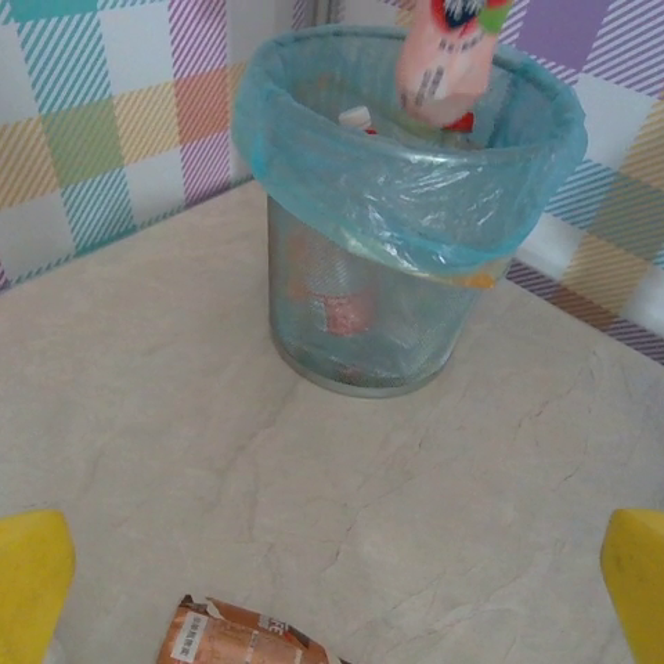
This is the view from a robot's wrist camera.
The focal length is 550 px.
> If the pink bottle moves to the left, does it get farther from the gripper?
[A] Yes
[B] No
[B]
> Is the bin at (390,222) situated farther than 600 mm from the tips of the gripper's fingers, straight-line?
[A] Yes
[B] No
[B]
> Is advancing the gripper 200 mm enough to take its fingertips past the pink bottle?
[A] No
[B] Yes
[A]
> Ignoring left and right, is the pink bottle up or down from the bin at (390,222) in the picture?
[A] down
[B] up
[B]
